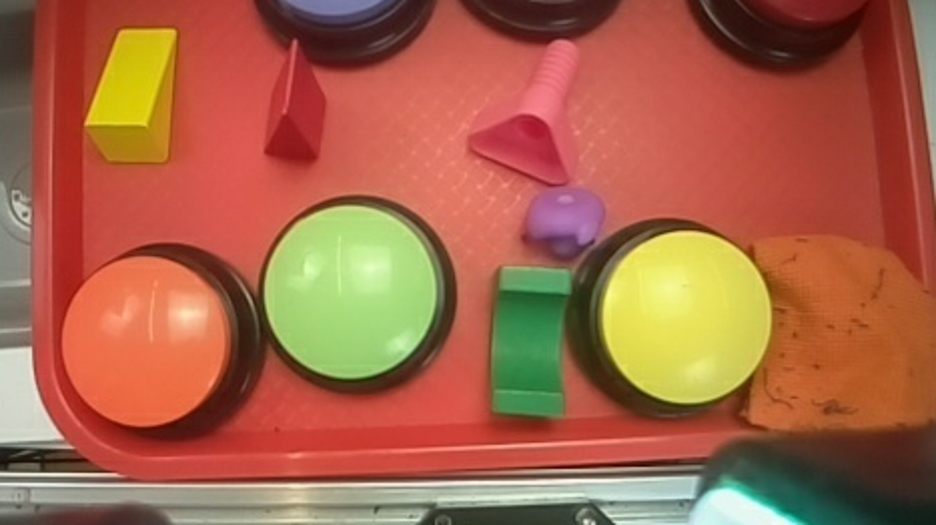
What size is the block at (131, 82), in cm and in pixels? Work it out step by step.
Physical size ≈ 6.4 cm
Edge pixels: (125, 163), (135, 29)
Apparent size = √((135 − 125)² + (163 − 29)²) = 134 px
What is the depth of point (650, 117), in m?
0.304
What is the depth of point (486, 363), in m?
0.297
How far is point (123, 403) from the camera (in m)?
0.268
